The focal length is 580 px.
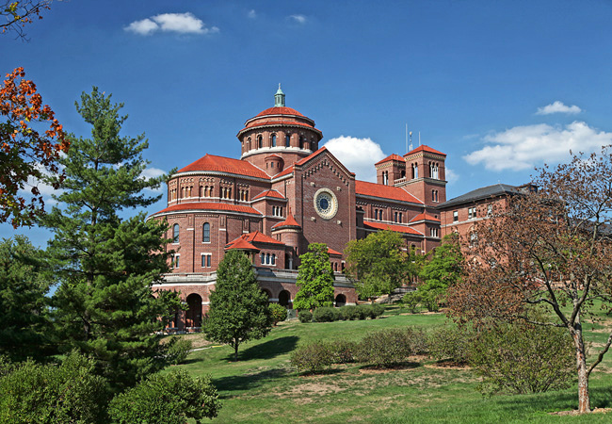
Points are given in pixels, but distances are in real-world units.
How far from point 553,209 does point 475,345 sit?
742 cm

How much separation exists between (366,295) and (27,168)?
57.8 m

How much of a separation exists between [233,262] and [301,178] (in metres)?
30.2

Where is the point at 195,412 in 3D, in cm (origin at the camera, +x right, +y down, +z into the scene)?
(-337, 609, 1766)

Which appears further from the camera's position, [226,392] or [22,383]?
[226,392]

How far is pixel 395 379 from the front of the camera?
1120 inches

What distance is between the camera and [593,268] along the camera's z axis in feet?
50.2

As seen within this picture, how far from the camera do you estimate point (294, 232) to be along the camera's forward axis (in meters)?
70.9

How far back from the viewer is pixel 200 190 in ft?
242

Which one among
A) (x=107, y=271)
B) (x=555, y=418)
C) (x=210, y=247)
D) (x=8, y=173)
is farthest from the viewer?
(x=210, y=247)

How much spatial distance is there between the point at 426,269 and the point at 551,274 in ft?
138

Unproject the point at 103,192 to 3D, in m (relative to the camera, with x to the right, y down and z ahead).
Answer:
(-9.44, -0.90, 26.98)

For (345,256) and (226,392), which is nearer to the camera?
(226,392)

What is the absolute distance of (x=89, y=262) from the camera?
85.0 feet

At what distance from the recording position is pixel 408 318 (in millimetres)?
47562

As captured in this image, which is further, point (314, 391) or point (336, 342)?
point (336, 342)

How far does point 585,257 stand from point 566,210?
5.60 feet

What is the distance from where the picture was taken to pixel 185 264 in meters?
68.5

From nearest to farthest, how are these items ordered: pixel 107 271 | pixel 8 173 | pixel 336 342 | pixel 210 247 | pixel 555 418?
pixel 8 173 → pixel 555 418 → pixel 107 271 → pixel 336 342 → pixel 210 247

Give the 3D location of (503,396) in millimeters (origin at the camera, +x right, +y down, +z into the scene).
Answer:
(7267, 6781, 21359)

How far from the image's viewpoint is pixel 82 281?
87.0 ft

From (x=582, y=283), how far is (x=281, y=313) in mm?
43010

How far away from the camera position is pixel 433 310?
179 feet
